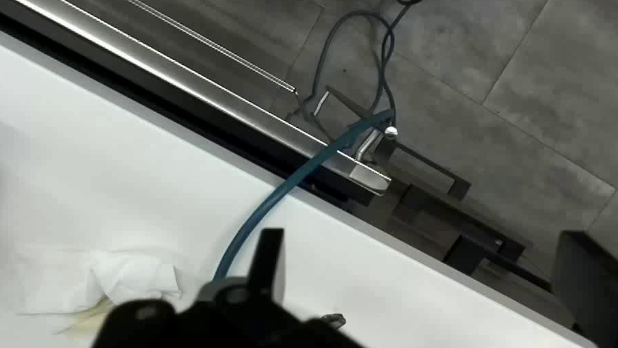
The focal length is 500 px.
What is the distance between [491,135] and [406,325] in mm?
1038

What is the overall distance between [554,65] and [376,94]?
46.9 cm

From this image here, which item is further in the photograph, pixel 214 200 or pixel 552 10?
pixel 552 10

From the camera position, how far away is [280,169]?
0.42 metres

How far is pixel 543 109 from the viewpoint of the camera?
132.8 centimetres

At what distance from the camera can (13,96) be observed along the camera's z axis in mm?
359

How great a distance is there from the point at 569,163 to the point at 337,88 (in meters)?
0.68

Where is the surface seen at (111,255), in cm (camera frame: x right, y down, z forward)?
(-15.2, 6.3, 38.9)

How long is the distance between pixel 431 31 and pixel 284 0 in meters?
0.38

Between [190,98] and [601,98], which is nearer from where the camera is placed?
[190,98]

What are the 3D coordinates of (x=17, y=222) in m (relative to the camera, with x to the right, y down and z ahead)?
(-0.219, 0.037, 0.383)

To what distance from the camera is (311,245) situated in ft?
1.30

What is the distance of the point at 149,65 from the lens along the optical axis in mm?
391

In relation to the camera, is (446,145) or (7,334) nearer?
(7,334)

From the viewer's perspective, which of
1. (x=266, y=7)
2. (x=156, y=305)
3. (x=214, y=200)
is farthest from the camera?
(x=266, y=7)

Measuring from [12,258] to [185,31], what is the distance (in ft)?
3.15

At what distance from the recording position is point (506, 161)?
1.36m

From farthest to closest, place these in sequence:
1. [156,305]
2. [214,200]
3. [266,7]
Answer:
1. [266,7]
2. [214,200]
3. [156,305]

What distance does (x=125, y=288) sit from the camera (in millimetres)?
390

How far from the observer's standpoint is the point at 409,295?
16.15 inches

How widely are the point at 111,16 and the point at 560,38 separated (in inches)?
44.24

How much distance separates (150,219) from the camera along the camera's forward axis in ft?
1.27

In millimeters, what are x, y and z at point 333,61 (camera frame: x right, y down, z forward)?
(64, -285, 1288)
